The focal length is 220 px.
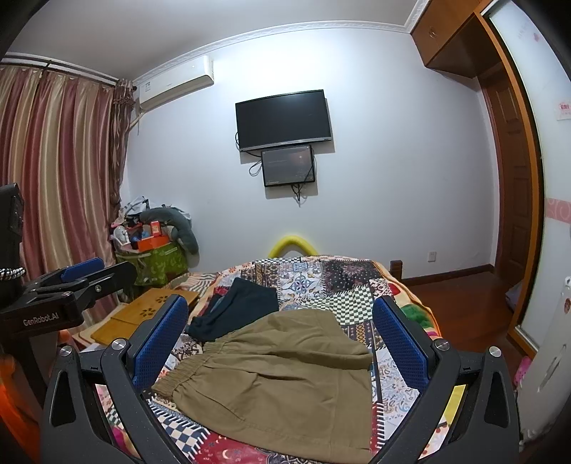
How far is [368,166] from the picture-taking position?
157.3 cm

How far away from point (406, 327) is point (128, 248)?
199.8 cm

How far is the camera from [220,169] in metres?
1.776

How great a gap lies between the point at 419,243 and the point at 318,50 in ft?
6.294

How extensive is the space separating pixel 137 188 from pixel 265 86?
5.355ft

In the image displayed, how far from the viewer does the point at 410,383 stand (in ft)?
0.223

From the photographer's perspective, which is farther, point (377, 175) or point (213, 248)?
point (213, 248)

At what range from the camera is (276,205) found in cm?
176.5

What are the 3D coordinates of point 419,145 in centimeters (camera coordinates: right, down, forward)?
(116.7, -76.3, 145.2)

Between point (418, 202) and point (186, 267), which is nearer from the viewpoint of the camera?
point (418, 202)

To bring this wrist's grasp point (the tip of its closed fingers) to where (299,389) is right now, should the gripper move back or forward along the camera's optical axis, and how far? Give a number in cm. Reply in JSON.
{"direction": "forward", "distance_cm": 17.9}

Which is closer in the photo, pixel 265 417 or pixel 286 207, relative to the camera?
pixel 265 417

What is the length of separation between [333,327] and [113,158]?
2.359m

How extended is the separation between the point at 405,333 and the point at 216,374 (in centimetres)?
35.6

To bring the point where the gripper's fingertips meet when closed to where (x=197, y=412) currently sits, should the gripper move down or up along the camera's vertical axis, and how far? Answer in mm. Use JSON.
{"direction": "down", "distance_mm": 231}

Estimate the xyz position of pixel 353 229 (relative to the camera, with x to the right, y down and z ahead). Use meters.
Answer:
(0.597, -0.056, 1.703)

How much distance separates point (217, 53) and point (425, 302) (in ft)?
9.592

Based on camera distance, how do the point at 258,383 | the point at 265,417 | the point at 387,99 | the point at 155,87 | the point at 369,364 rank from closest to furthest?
the point at 265,417
the point at 258,383
the point at 369,364
the point at 387,99
the point at 155,87

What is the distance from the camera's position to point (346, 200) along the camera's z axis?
1.662 m

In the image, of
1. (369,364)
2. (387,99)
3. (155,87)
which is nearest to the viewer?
(369,364)

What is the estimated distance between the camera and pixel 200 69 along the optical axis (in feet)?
4.831

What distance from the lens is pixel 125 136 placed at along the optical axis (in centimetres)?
177.4

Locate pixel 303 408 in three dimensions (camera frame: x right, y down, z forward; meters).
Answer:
(0.038, 0.267, 0.266)

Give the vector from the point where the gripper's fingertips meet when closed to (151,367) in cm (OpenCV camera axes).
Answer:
(-5.6, 2.0, -5.8)

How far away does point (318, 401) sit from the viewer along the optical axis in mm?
288

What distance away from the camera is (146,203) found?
1.850m

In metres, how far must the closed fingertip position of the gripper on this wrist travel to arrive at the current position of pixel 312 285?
0.793
